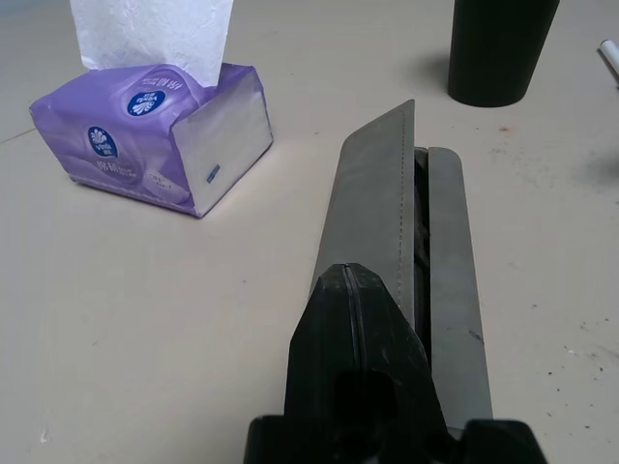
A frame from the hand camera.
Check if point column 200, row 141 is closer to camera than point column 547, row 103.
yes
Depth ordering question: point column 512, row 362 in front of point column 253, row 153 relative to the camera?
yes
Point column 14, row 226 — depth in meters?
0.246m
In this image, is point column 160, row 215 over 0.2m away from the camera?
yes
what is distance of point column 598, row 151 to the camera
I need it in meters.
0.237m
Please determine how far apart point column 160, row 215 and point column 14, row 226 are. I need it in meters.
0.100m
